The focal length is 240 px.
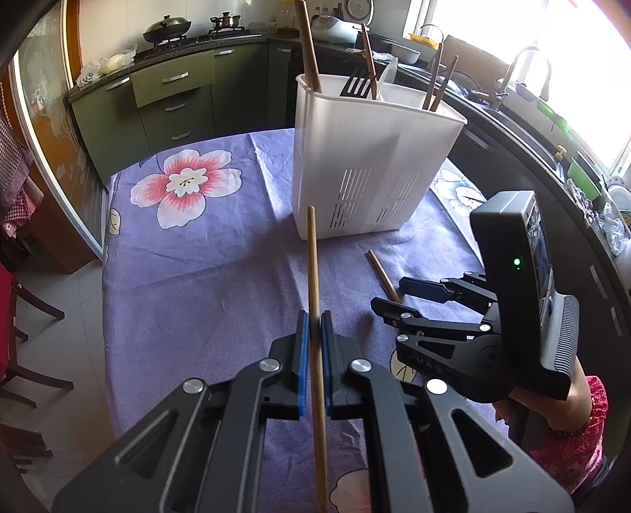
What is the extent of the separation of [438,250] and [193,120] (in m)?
1.624

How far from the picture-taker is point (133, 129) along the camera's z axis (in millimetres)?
1003

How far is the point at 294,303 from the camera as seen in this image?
21.7cm

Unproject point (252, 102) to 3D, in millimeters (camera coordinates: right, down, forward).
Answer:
(-425, -1100, 1413)

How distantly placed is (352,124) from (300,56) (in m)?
1.281

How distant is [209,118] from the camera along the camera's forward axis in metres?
1.319

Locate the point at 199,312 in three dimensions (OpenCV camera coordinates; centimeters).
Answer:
(-10.4, 4.8, 20.1)

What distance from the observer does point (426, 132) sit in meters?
0.159

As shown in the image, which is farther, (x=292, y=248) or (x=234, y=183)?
(x=234, y=183)

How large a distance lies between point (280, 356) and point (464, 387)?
0.340 feet

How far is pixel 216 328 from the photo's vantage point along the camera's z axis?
196 millimetres

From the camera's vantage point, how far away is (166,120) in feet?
3.681

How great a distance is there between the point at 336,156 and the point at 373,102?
0.051 meters

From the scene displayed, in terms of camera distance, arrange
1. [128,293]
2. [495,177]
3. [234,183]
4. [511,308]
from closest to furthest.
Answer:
[511,308], [128,293], [234,183], [495,177]

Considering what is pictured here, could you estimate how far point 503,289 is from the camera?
0.089 metres

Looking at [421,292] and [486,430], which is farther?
[421,292]

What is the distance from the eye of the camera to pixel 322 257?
25.0cm
